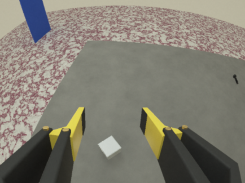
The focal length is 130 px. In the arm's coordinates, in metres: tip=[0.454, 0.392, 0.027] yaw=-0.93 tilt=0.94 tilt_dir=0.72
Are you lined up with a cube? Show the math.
Cube: pixel (110, 147)
Going straight down, the gripper lands at: (116, 143)
Gap right in the picture ≈ -0.010 m
Gap up in the picture ≈ -0.007 m
Picture right, in the arm's axes = (cos(yaw), sin(yaw)) = (cos(-0.93), sin(-0.93)) = (0.598, -0.802)
Picture up, in the arm's axes = (-sin(yaw), cos(yaw)) = (0.802, 0.598)
Move = gap right · picture right + gap up · picture up = -0.010 · (0.598, -0.802) + (-0.007) · (0.802, 0.598) = (-0.012, 0.004) m
Goal = tip + move = (0.454, 0.392) + (-0.012, 0.004) = (0.442, 0.396) m
Length of the move = √((-0.012)² + 0.004²) = 0.013 m
Lined up (within 0.02 m)? 0.013 < 0.02, so yes
